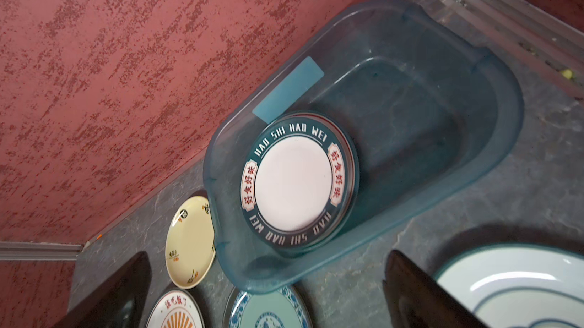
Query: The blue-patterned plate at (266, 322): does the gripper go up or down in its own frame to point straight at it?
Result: Down
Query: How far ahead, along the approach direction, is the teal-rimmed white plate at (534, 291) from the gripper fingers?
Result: 5.9 cm
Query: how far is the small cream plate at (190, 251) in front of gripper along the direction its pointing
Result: 26.0 cm
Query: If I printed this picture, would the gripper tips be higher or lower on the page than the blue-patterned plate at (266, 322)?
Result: Higher
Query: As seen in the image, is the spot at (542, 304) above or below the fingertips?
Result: Below
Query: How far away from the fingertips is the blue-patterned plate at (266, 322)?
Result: 31.2 cm
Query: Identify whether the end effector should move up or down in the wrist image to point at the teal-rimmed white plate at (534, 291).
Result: Down
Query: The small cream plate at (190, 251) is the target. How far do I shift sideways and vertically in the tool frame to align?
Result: 14.0 cm to the left / 32.3 cm down
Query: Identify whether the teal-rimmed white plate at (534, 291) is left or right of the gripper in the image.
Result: Right
